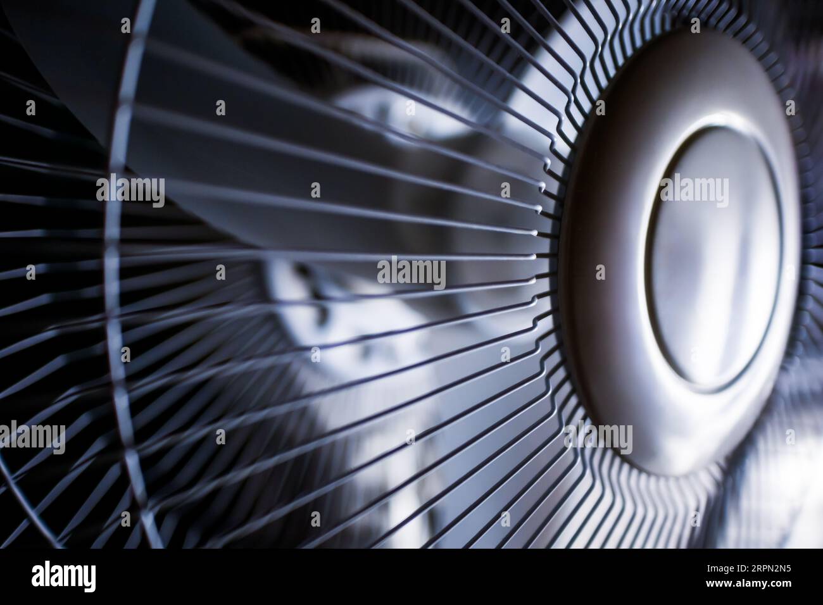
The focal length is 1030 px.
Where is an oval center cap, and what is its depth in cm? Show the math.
Location: (713, 256)
Edge pixels: (705, 386), (723, 128)
Size in pixels = √((723 − 705)² + (386 − 128)²) = 259 px
Physical size ≈ 6.5 cm
Depth = focal length × physical size / size in pixels = 1030 × 6.5 / 259 = 25.8 cm
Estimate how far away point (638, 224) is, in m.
0.235
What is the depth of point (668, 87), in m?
0.243
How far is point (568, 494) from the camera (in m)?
0.249
